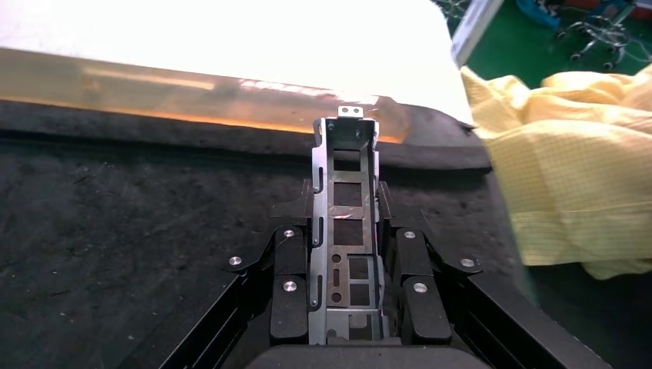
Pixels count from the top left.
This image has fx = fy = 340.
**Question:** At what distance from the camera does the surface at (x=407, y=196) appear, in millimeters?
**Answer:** about 233 mm

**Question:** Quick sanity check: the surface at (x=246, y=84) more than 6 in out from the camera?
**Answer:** yes

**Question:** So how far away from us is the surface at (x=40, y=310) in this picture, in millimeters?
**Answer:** about 156 mm

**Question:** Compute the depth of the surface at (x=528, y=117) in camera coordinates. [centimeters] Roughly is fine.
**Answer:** about 41 cm

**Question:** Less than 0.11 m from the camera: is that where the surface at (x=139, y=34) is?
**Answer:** no

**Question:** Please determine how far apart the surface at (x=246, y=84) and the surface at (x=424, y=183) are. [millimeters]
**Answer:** about 151 mm

